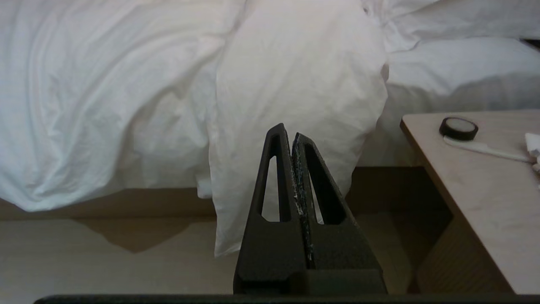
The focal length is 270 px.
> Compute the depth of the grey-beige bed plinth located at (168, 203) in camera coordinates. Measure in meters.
Approximately 0.879 m.
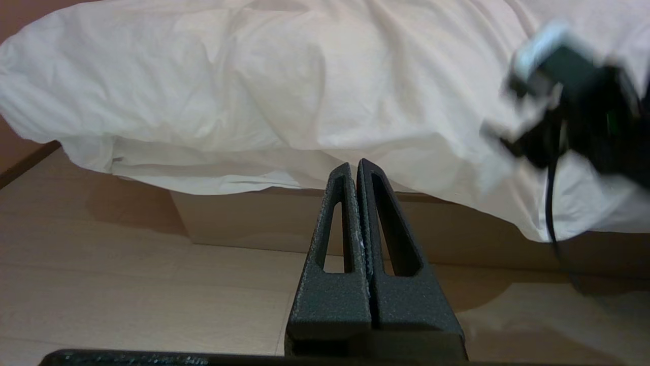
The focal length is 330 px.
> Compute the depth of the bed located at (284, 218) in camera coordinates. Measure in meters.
Approximately 0.849 m.
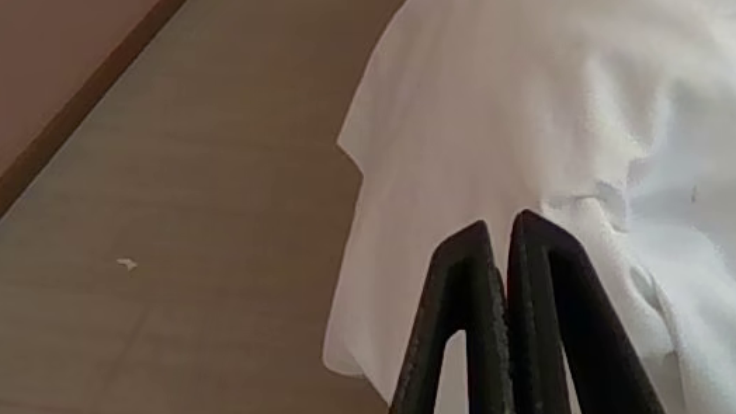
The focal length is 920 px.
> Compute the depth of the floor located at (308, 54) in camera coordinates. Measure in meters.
Approximately 1.677 m.
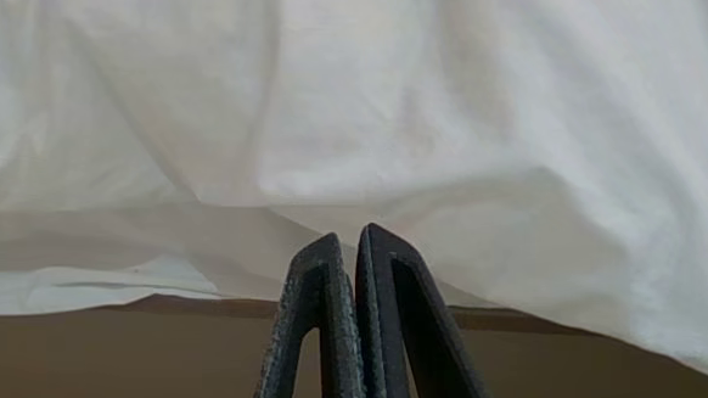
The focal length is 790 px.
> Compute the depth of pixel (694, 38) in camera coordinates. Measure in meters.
Approximately 0.512 m.
